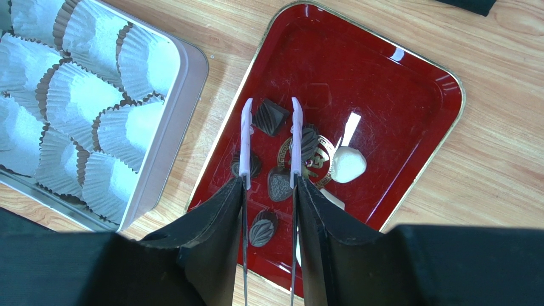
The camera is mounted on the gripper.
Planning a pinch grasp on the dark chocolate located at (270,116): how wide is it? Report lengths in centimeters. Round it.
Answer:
Maybe 3 cm.
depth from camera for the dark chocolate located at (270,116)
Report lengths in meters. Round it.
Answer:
The dark chocolate located at (270,116) sits about 0.24 m away.
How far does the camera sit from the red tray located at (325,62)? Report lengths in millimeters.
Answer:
About 236 mm from the camera.
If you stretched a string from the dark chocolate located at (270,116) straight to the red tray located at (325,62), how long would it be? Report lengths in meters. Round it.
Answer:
~0.07 m
